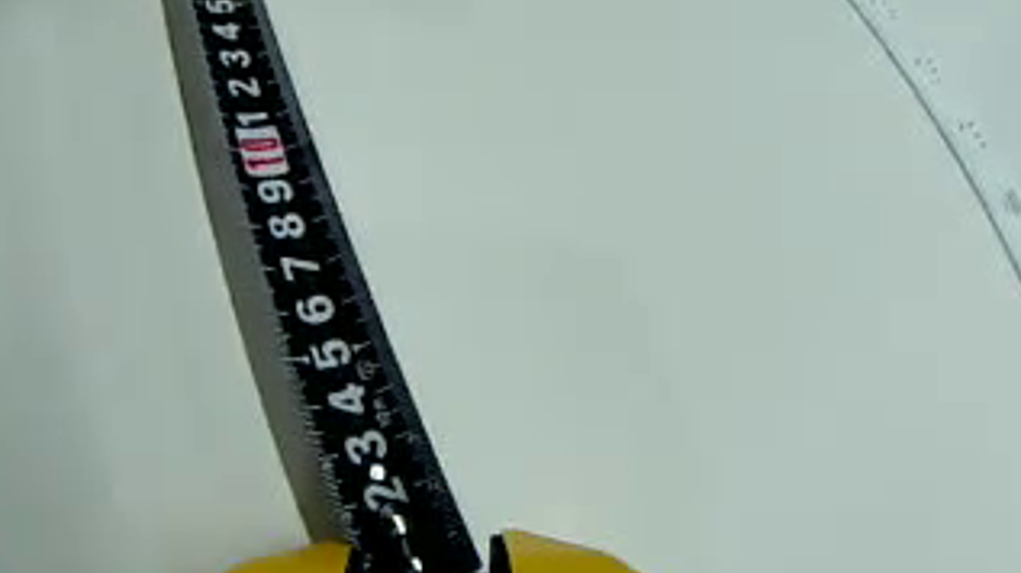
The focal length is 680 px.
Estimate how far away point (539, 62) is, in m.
0.203
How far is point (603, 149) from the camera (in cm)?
19.3
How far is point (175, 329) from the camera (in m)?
0.137
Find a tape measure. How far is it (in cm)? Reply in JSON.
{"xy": [339, 407], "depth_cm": 12.8}
